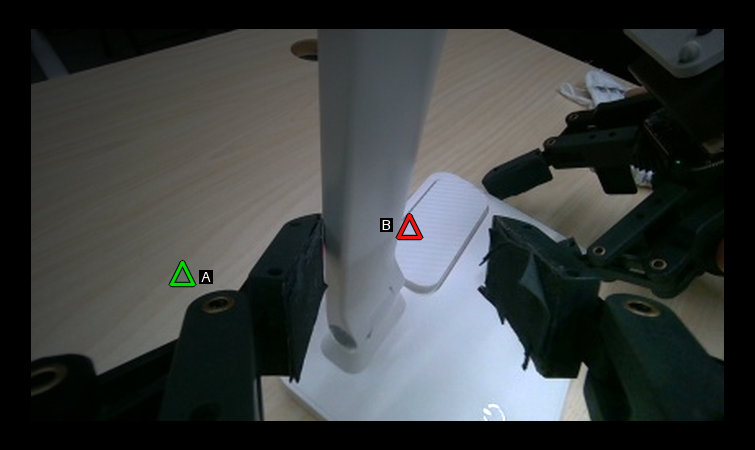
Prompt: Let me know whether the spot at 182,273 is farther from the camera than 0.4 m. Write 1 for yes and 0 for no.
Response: 0

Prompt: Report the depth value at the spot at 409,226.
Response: 0.214 m.

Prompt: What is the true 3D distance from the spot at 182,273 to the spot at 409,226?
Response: 0.132 m.

